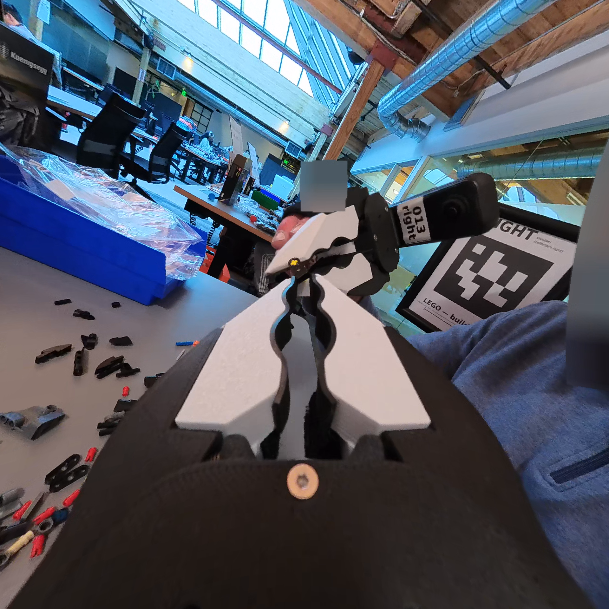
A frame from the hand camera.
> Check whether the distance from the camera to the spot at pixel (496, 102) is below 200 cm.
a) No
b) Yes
a) No
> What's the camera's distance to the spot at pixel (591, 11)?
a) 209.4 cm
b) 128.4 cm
a) 209.4 cm
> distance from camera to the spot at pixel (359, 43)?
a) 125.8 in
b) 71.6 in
a) 125.8 in
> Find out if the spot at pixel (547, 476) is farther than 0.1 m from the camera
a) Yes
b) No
a) Yes
